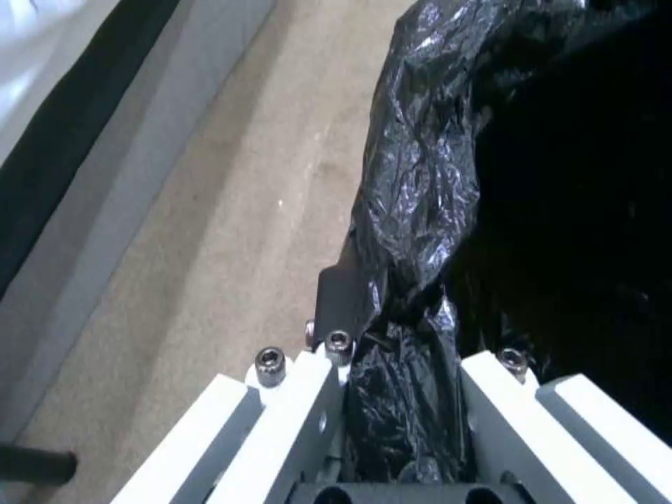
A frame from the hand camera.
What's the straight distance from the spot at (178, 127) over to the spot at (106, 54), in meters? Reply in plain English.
The segment joining the spot at (178, 127) and the spot at (106, 54) has a length of 0.236m.
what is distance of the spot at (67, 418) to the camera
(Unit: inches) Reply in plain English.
The spot at (67, 418) lies at roughly 16.9in from the camera.
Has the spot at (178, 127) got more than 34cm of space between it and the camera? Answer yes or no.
Yes
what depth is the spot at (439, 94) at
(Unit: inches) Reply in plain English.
The spot at (439, 94) has a depth from the camera of 4.4in.
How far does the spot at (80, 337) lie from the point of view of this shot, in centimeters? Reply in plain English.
From the viewpoint of this photo, the spot at (80, 337) is 47.1cm away.
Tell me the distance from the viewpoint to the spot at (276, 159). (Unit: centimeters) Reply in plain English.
Along the camera's viewing axis, the spot at (276, 159) is 58.7cm out.
